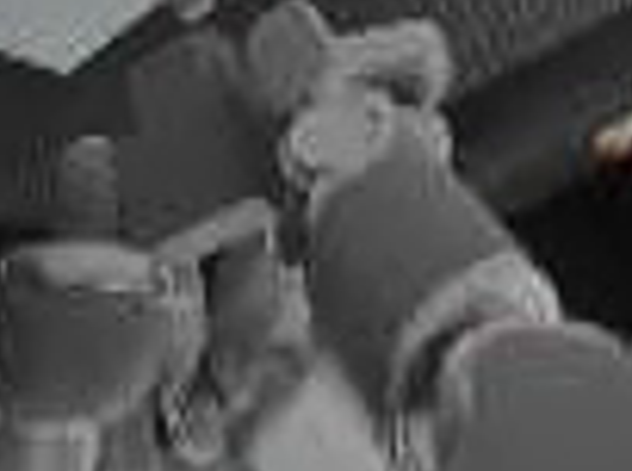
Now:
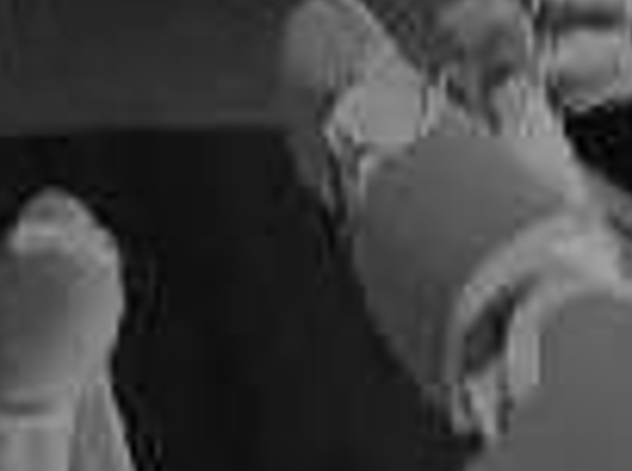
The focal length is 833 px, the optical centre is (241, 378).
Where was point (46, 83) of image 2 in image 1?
out of view
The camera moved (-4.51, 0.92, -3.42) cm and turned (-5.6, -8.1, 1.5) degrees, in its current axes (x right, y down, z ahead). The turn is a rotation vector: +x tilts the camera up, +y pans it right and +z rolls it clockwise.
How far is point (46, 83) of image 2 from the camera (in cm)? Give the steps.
Match in image 1: out of view, so can't triangulate
Depth ≈ 37.1 cm
